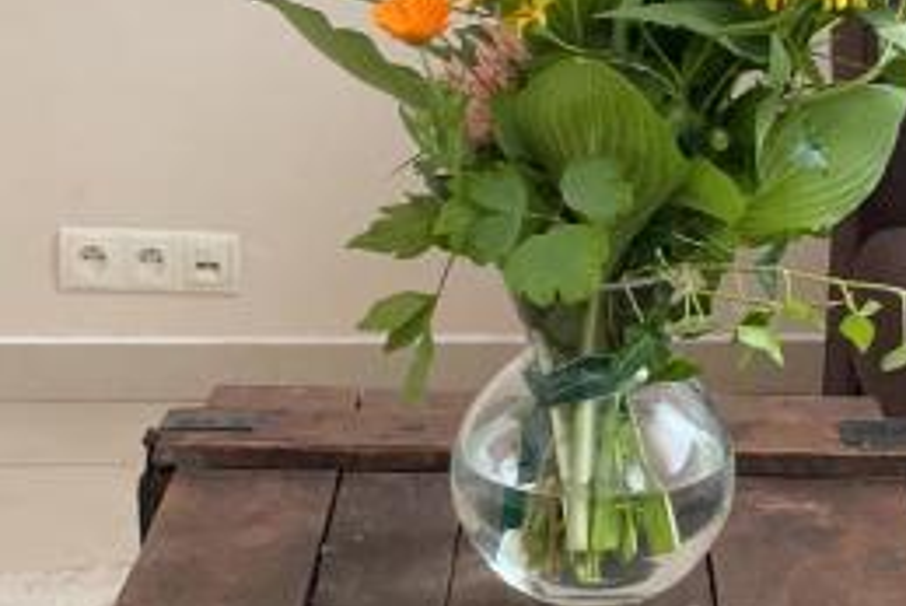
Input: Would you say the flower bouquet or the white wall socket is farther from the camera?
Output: the white wall socket
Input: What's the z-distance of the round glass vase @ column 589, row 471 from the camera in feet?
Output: about 8.7 feet
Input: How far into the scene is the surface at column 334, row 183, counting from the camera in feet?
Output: about 13.7 feet
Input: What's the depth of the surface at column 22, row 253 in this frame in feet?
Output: about 13.6 feet
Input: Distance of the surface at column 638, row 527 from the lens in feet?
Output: about 8.7 feet
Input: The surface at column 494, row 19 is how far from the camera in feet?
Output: about 8.3 feet
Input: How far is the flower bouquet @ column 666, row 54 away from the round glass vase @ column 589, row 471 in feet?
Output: about 1.1 feet
